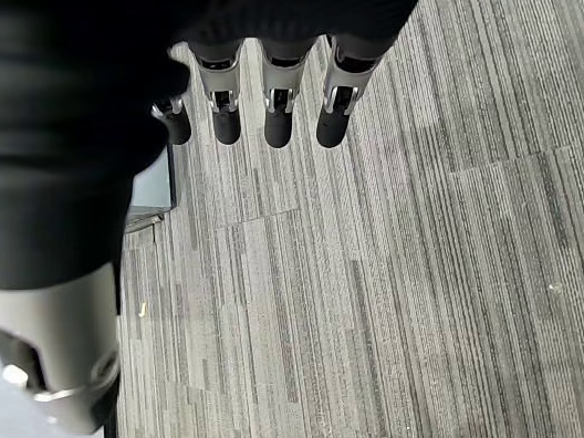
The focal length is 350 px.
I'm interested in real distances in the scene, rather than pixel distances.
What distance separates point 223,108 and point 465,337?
0.575 meters

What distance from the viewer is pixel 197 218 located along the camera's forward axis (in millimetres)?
982

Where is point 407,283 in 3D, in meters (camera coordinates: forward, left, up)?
(0.638, -0.199, -0.113)

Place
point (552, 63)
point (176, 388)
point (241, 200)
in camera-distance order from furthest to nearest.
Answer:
point (176, 388), point (241, 200), point (552, 63)

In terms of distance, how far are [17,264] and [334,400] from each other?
77.8 centimetres

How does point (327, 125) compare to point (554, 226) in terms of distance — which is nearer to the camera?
point (327, 125)

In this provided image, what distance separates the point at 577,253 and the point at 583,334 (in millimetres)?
107

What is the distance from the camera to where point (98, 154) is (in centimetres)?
5.9

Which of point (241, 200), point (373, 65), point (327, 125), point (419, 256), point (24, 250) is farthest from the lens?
point (241, 200)

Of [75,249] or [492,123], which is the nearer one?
[75,249]

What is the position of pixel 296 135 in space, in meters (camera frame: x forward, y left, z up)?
(0.770, -0.009, 0.183)

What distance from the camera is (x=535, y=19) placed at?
1.717ft

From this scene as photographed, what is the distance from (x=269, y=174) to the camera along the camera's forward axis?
32.22 inches

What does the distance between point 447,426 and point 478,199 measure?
14.68 inches

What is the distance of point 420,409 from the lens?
2.069 feet

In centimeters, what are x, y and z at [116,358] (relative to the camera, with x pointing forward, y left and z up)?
(8.5, 4.5, -3.6)

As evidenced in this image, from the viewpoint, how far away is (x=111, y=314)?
7.9 centimetres

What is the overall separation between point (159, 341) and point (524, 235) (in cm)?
104.1

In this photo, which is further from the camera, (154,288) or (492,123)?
(154,288)

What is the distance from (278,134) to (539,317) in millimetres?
526

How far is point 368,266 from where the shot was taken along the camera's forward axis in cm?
68.0

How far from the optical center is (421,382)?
628mm

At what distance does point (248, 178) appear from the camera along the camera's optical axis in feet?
2.820
